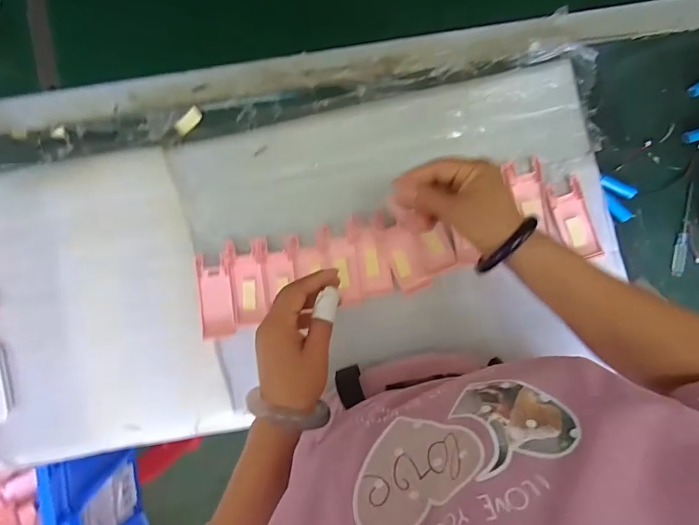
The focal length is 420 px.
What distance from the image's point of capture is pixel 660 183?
1.633 ft

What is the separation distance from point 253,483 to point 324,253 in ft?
0.848

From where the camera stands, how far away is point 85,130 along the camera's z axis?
0.523 m

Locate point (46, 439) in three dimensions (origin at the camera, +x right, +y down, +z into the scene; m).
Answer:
(-0.370, 0.216, 0.542)

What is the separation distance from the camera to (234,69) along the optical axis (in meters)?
0.505

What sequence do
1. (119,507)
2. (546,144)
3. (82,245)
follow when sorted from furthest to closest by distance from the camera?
(119,507)
(82,245)
(546,144)

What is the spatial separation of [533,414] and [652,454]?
0.058 m

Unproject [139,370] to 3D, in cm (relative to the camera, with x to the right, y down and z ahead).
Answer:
(-26.3, 13.5, 54.8)

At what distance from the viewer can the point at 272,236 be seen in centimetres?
51.8

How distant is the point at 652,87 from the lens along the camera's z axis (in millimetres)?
488

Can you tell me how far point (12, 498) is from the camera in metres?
0.644

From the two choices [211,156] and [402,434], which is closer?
[402,434]

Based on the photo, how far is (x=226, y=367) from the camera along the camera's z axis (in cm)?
52.5

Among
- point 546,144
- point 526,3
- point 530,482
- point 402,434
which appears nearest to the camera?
point 530,482

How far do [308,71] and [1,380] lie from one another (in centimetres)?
53.0

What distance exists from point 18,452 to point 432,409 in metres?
0.550

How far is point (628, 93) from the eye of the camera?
48.9 centimetres

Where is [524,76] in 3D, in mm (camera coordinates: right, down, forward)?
(210, -222, 480)

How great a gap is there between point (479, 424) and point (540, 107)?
39.2 centimetres

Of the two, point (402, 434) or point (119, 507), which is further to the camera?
point (119, 507)

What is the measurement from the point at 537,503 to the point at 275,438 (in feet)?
0.701

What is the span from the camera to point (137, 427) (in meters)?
0.542

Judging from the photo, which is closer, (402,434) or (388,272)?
(402,434)
